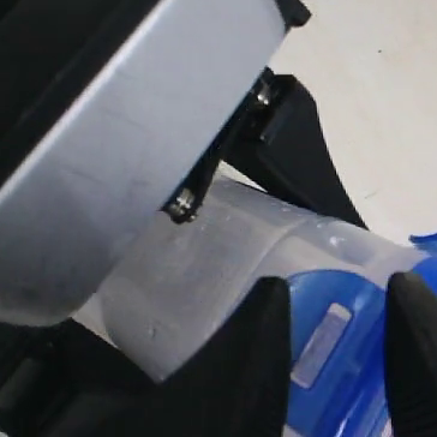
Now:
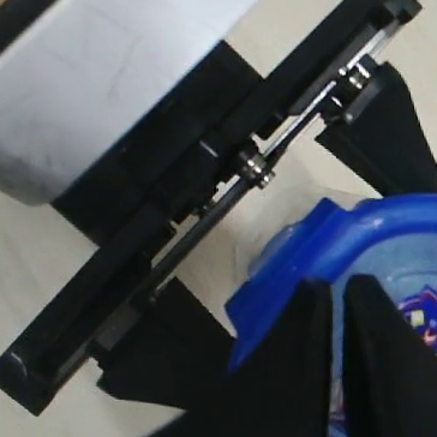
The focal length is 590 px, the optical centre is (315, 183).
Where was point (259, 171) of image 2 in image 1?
moved
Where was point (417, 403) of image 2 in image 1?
on the gripper
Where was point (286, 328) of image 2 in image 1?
on the gripper
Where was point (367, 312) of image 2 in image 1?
on the gripper
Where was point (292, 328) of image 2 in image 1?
on the gripper
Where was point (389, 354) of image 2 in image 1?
on the gripper
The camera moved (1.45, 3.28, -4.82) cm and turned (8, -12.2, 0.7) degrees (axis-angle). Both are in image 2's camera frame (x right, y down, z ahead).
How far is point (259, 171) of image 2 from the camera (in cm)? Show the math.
Match in image 1: it moved, so can't triangulate
Estimated depth: about 16.5 cm
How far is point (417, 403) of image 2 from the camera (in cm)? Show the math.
Match in image 1: it moves with the camera, so can't triangulate
Estimated depth: about 7.0 cm
